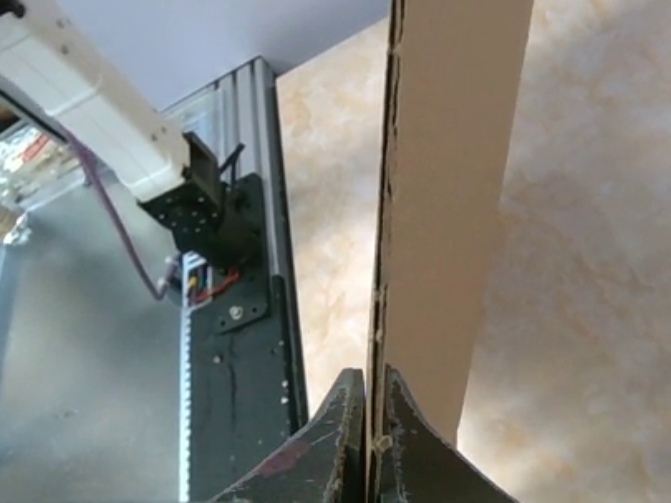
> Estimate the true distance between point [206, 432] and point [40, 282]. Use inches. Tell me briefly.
About 16.7 inches, straight-line.
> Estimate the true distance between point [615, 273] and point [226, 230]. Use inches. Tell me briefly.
About 15.0 inches, straight-line.
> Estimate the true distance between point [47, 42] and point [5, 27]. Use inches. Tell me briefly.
About 1.1 inches, straight-line.
